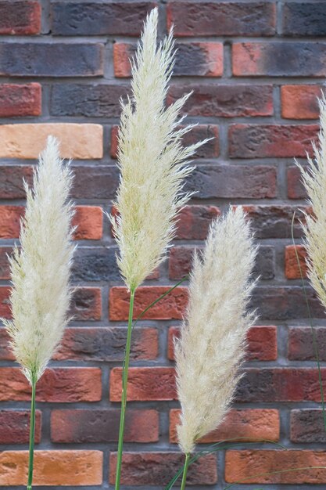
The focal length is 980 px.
Prompt: So how far away from us is the tall pampas grass plume seen at 148,161 in this picture?
Response: That's 1.61 metres.

Prompt: So how far away from us is the orange brick seen at 238,426 in this picture?
Response: That's 1.92 metres.

Prompt: So how far away from us is the red brick seen at 186,140 in this picture?
Response: That's 1.95 metres.

Prompt: Check the length of the orange brick seen at 238,426.
Response: Estimated 0.21 metres.

Prompt: The length of the red brick seen at 186,140 is what?
Response: I'd put the red brick seen at 186,140 at 0.21 metres.

Prompt: how big is the tall pampas grass plume seen at 148,161 lengthwise
Response: Estimated 0.46 metres.

